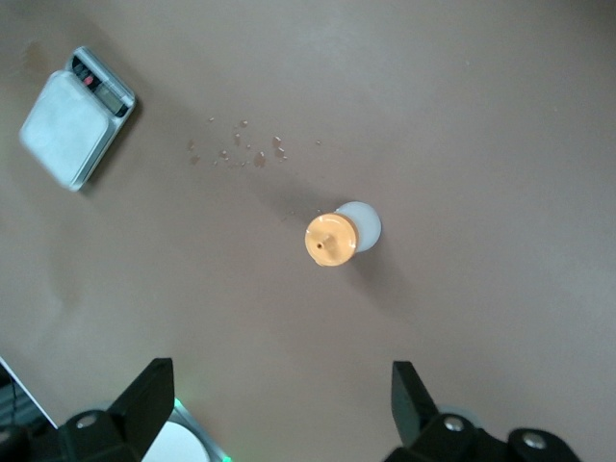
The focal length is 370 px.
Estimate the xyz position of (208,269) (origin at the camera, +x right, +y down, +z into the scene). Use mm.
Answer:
(-165, 59, 602)

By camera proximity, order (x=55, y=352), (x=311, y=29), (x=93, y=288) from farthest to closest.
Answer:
(x=55, y=352) > (x=93, y=288) > (x=311, y=29)

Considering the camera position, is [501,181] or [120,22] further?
[120,22]

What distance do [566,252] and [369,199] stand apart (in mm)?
253

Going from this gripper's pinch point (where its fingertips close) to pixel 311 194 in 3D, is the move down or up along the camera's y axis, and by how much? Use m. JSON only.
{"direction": "up", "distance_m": 0.114}

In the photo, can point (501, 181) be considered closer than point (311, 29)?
Yes

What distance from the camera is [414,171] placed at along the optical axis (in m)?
0.50

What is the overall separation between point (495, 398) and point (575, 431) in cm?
9.8

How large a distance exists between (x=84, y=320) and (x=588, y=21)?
885 mm

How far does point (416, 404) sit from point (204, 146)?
541 millimetres

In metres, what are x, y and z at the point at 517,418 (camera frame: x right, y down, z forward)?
(0.275, 0.247, 0.491)

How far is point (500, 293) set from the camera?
483 mm

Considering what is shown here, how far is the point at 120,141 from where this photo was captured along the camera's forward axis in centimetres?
62.4

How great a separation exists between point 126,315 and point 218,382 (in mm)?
205

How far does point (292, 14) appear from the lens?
52.4 centimetres

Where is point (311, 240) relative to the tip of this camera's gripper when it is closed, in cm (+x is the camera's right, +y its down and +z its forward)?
(1.2, -5.2, 21.5)

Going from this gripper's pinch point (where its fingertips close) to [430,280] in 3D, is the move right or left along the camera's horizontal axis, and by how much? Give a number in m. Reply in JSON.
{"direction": "right", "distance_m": 0.174}

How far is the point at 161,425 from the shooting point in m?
0.14

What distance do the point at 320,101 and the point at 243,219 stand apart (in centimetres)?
21.0

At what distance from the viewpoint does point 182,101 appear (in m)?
0.59

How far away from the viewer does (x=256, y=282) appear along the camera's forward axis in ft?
1.90

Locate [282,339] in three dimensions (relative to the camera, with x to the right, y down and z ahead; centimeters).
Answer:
(-4.3, 16.5, 57.7)

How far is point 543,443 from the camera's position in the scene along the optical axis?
0.09m

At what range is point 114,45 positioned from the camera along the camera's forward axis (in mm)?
611

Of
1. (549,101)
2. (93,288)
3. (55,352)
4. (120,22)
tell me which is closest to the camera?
(549,101)

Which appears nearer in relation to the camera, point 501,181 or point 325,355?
point 501,181

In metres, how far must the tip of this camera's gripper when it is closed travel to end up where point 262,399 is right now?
0.49
